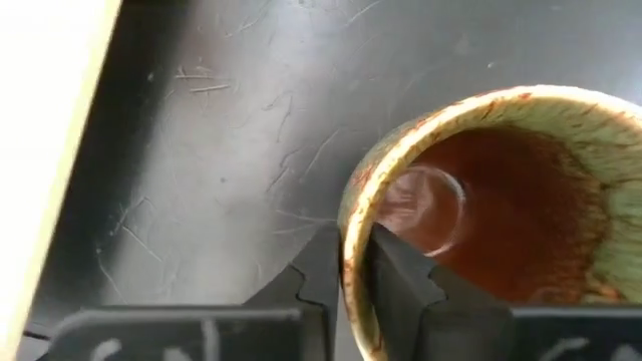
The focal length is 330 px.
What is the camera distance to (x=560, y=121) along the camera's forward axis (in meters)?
0.098

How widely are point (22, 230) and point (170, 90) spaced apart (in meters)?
0.092

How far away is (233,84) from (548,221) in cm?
16.5

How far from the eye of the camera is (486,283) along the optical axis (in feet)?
0.475

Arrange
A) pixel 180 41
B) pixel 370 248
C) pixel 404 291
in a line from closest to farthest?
pixel 404 291 < pixel 370 248 < pixel 180 41

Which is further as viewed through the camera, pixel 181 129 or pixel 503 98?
pixel 181 129

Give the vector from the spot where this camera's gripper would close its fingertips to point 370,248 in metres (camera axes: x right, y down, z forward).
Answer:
(0.003, -0.001, -0.017)

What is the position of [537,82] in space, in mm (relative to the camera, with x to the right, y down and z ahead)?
(126, -60, 189)

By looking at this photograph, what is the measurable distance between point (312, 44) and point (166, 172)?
10.8 cm

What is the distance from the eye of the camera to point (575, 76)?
19.1 centimetres

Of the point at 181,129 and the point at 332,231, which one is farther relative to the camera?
the point at 181,129

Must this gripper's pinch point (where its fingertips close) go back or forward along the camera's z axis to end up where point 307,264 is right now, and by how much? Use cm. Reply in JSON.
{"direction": "back", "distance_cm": 3.5}

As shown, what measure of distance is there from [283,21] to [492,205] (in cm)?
14.6

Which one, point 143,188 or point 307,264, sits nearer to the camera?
point 307,264

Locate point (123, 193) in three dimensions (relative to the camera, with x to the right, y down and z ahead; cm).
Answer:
(-11.2, 0.5, 18.0)

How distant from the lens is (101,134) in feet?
0.579

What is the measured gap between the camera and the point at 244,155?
0.599 ft

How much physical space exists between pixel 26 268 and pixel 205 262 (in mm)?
77

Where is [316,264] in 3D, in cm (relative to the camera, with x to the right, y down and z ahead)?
(-0.2, 1.8, 7.4)

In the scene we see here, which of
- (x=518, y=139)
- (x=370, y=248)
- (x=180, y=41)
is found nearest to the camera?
(x=370, y=248)

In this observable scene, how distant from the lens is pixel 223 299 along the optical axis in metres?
0.189

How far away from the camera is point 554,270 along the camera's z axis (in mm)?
126

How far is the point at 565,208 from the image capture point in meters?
0.125

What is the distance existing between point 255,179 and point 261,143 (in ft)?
0.068

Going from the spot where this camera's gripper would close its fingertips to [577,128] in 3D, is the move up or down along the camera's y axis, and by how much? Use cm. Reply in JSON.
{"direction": "up", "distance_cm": 3.6}

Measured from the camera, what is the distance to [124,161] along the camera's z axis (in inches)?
7.03

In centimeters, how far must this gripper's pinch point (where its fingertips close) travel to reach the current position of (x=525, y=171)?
8.2
